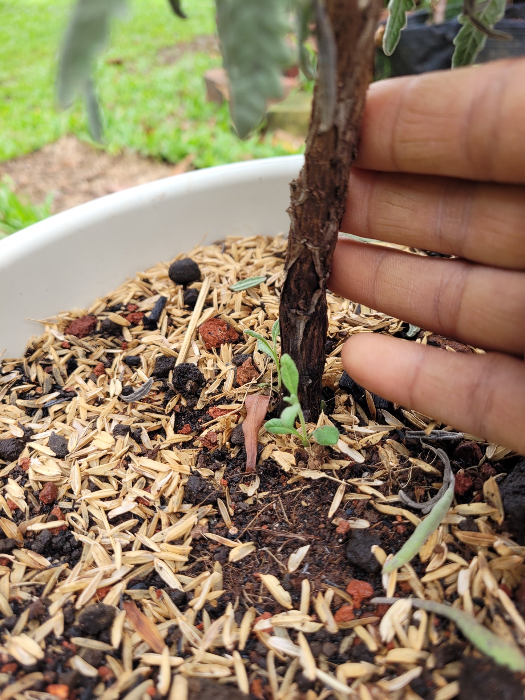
Please report the distance between the lens and the dried brown leaf at (144, 626).
12.7 cm
Report the depth value at the point at (383, 553).
13.4 cm
The small green sprout at (297, 411) — depth?
13.3 cm
